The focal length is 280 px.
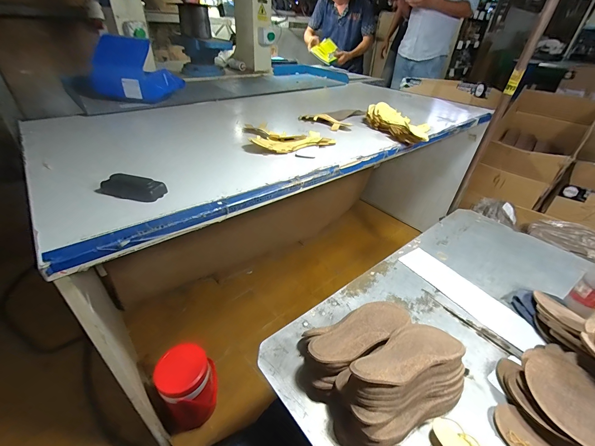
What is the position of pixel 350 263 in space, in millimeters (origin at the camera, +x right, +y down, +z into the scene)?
(287, 218, 1492)

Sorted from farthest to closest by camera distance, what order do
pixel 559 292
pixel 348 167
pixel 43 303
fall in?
1. pixel 43 303
2. pixel 559 292
3. pixel 348 167

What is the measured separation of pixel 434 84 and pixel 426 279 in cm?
134.3

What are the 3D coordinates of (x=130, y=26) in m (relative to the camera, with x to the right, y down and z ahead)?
(-0.677, -0.794, 1.123)

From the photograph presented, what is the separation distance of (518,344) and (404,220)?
115.0 cm

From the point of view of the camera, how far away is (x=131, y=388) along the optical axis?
1.862ft

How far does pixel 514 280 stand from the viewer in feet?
2.63

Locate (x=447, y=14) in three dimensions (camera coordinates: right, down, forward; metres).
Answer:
(0.986, -1.371, 1.825)

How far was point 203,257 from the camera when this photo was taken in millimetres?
1214

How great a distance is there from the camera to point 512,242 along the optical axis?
37.62 inches

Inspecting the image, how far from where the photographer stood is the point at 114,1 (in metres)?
1.11

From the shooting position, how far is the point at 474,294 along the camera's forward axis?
75.8 centimetres

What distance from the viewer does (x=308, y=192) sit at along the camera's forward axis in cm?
146.7

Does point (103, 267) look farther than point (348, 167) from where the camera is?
Yes

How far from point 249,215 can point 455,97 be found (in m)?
1.23

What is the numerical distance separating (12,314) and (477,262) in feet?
5.68

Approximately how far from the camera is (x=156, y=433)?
2.308 ft

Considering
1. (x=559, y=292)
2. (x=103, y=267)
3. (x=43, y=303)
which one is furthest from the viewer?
(x=43, y=303)

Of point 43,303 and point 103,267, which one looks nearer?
point 103,267

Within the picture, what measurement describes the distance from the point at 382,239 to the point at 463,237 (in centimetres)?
68.2

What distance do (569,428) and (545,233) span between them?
1.19 m

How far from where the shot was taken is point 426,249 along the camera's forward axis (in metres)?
0.89

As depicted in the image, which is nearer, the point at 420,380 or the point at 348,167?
the point at 420,380
